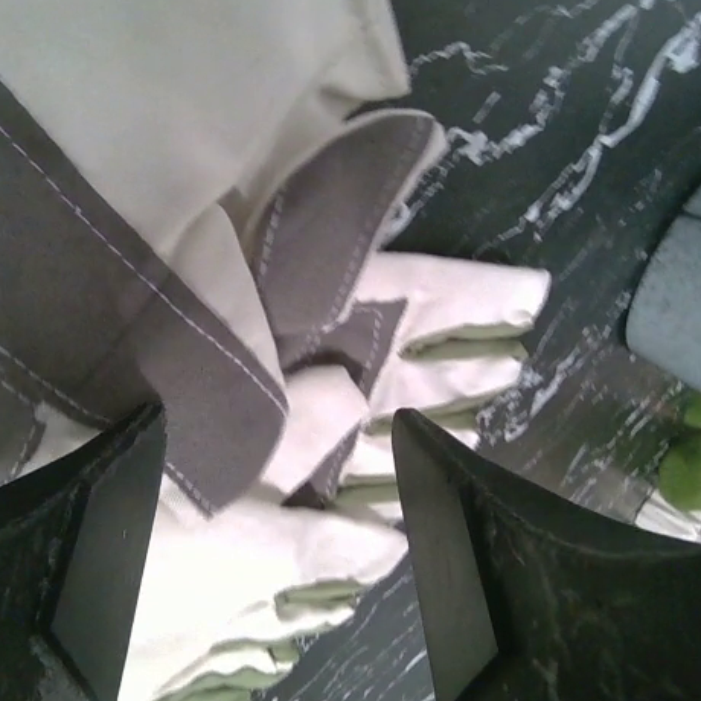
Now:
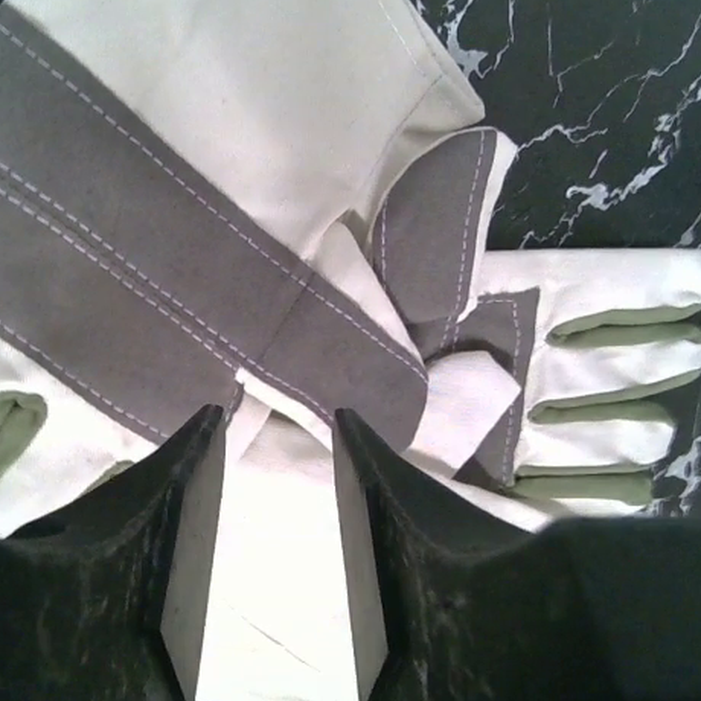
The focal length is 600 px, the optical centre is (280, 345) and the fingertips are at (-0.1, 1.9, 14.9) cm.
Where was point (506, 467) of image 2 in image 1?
[332, 480]
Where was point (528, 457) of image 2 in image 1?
[351, 468]
